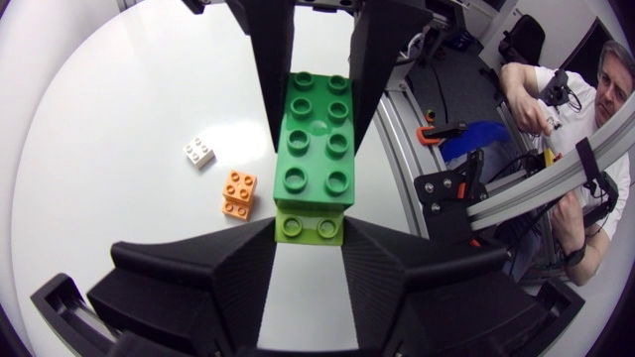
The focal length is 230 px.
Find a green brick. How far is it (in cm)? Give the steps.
Position in the image: (314, 186)
Endpoints: (279, 139), (354, 144)
Span in pixels = √((354 − 279)² + (144 − 139)²) = 75 px
Physical span ≈ 3.1 cm
Depth = focal length × physical span / span in pixels = 230 × 3.1 / 75 = 9.5 cm
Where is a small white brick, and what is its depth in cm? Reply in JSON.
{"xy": [199, 153], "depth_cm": 27.0}
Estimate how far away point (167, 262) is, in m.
0.036
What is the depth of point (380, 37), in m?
0.081
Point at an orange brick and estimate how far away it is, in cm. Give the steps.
Position in the image: (239, 187)
Endpoints: (235, 203), (242, 174)
Span in pixels = √((242 − 235)² + (203 − 174)²) = 30 px
Physical span ≈ 3.3 cm
Depth = focal length × physical span / span in pixels = 230 × 3.3 / 30 = 25.3 cm
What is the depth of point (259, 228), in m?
0.083
